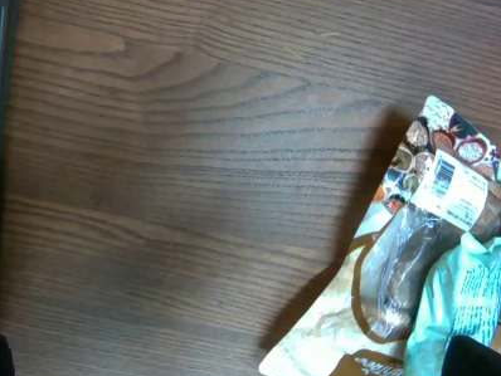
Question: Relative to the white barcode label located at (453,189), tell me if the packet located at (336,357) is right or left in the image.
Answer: left

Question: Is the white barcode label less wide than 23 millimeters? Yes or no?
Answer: no

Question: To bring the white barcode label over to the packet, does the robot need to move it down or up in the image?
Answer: down

